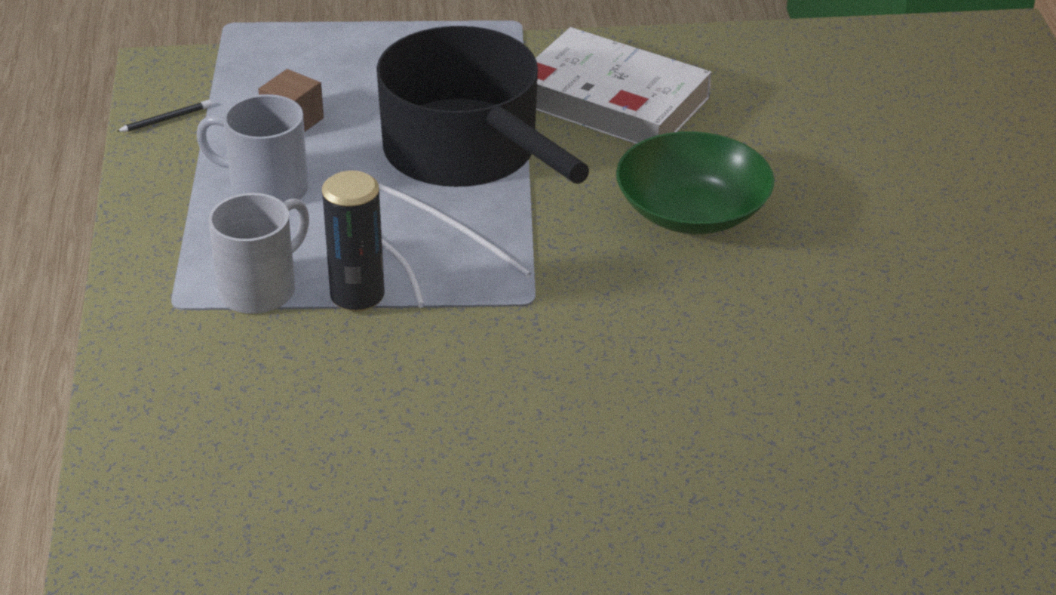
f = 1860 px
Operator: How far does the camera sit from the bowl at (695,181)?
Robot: Approx. 1.96 m.
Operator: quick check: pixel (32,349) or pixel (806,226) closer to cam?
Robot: Pixel (806,226).
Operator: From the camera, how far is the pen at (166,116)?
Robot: Approx. 2.04 m.
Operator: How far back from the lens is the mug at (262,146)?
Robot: Approx. 1.87 m.
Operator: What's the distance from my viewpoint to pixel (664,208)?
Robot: Approx. 1.92 m.
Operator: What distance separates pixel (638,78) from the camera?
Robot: Approx. 2.05 m.
